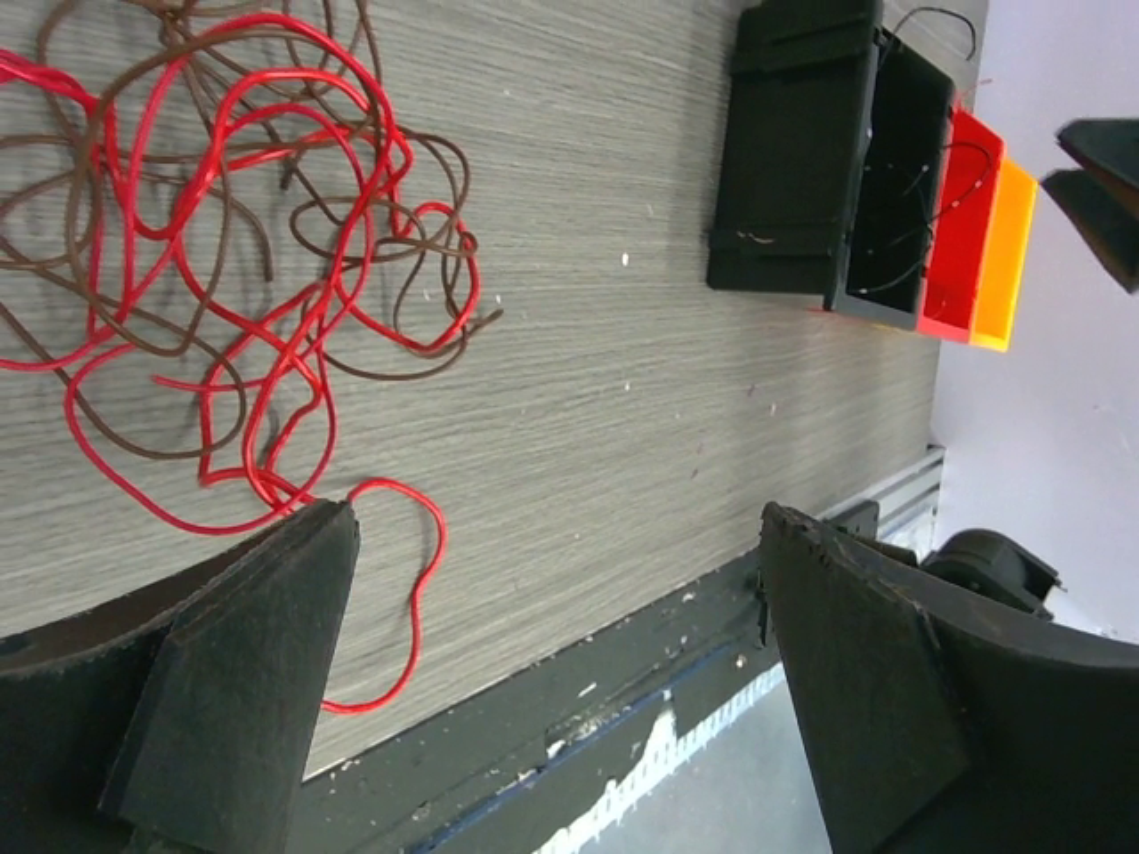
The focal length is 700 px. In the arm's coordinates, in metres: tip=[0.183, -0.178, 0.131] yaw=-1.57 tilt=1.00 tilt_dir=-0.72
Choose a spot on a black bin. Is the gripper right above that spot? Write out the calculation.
Black bin: pixel (840, 111)
Where the gripper would land: (297, 438)
Offset right in the picture ≈ 0.236 m
Offset up in the picture ≈ 0.132 m
Picture right, in the arm's axes = (cos(yaw), sin(yaw)) = (cos(-1.57), sin(-1.57)) = (0.001, -1.000)
Picture up, in the arm's axes = (-sin(yaw), cos(yaw)) = (1.000, 0.001)
Move = offset right * picture right + offset up * picture up = 0.236 * (0.001, -1.000) + 0.132 * (1.000, 0.001) = (0.132, -0.236) m
New position = tip + move = (0.183, -0.178) + (0.132, -0.236) = (0.315, -0.414) m
Length of the move = sqrt(0.132^2 + (-0.236)^2) = 0.270 m
Lined up (within 0.02 m)? 0.270 >= 0.02, so no
